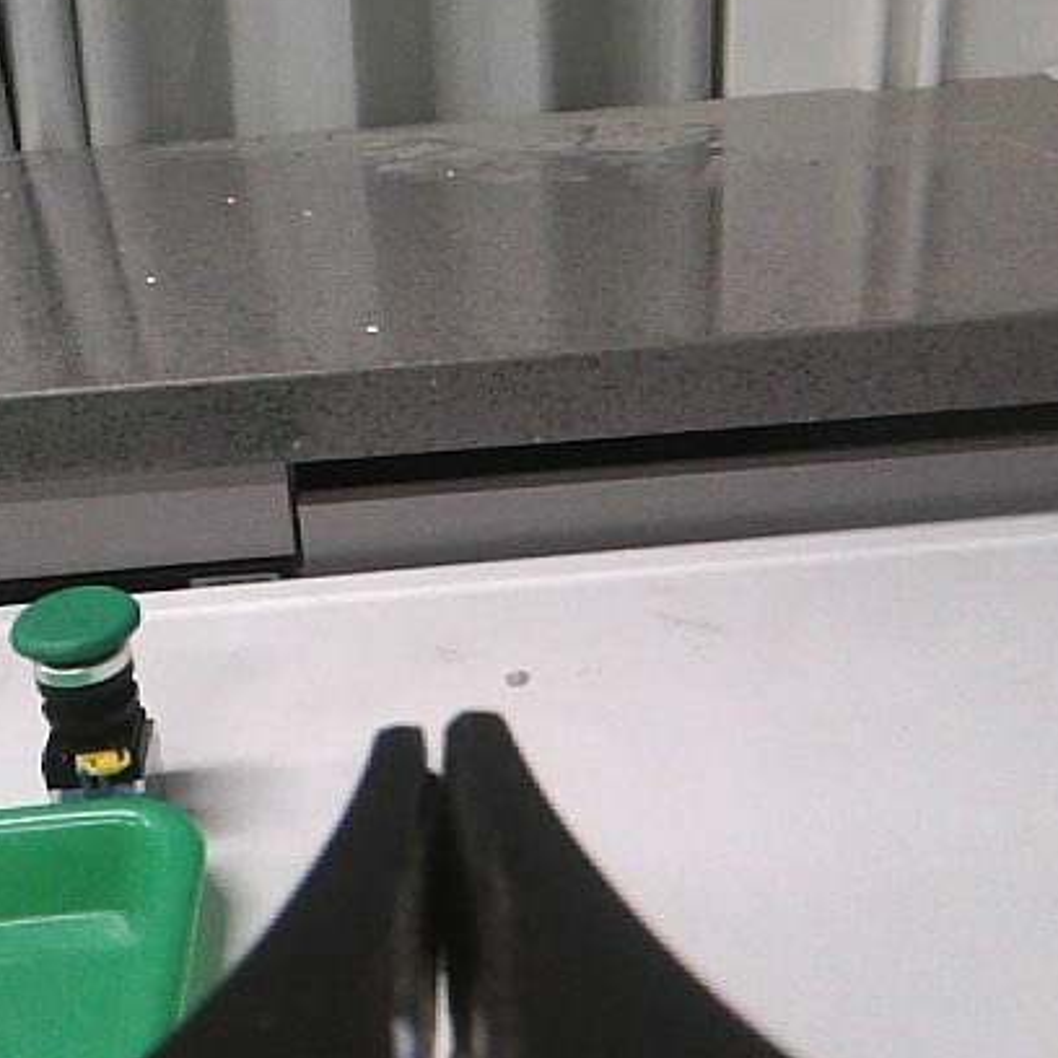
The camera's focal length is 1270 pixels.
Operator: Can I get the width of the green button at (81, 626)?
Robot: About 3.7 cm across.
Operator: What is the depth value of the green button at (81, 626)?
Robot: 38.3 cm.
